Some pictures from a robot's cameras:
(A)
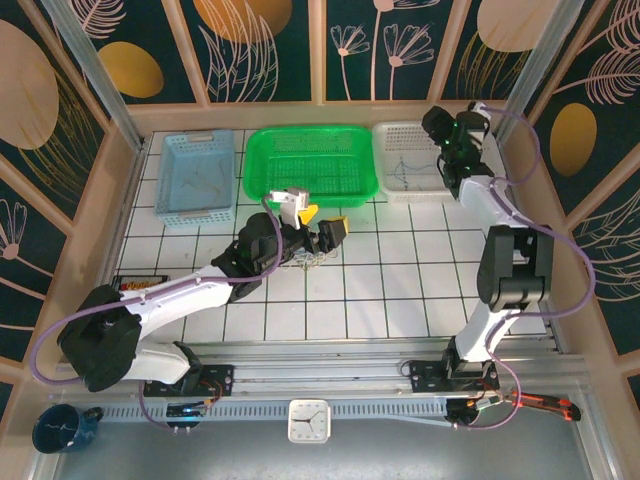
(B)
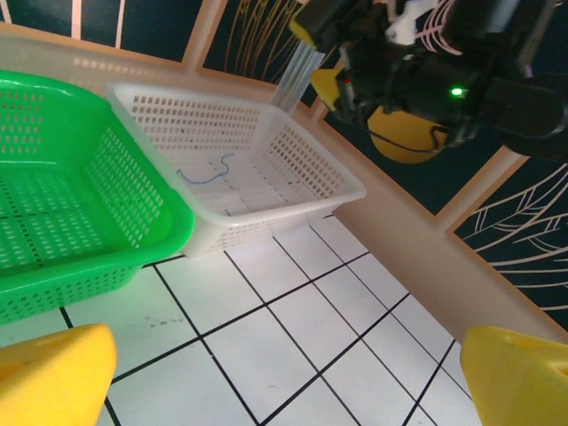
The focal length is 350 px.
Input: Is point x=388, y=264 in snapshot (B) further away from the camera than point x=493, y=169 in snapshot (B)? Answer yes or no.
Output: yes
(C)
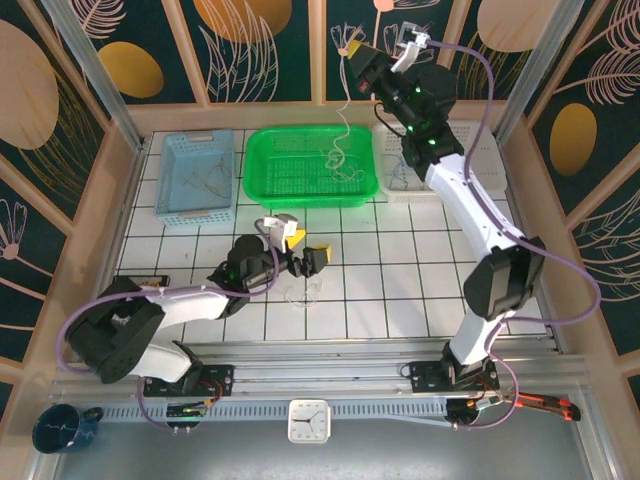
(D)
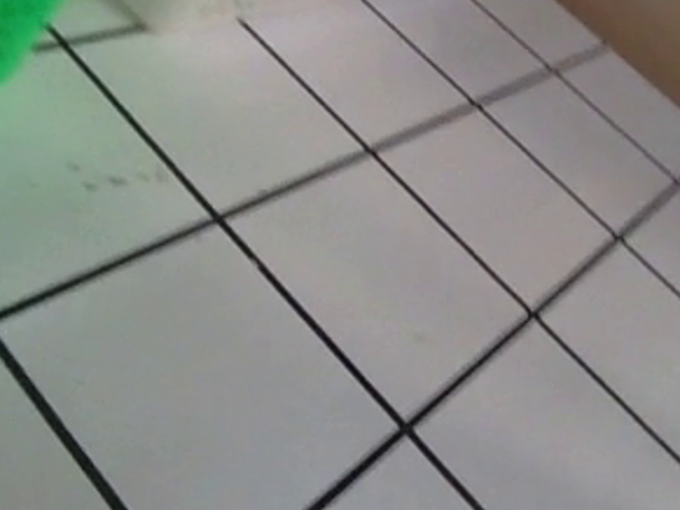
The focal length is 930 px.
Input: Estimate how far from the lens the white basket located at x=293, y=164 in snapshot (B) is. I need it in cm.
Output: 65.3cm from the camera.
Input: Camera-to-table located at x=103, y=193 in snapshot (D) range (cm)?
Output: Roughly 32.2cm.
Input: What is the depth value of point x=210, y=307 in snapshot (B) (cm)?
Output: 38.7cm from the camera.
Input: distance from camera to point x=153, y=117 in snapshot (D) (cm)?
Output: Its depth is about 36.0cm.
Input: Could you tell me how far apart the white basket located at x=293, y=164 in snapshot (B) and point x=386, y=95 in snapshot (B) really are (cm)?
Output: It comes to 34.4cm.
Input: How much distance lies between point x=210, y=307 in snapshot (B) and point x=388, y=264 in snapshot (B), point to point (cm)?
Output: Just about 42.2cm.
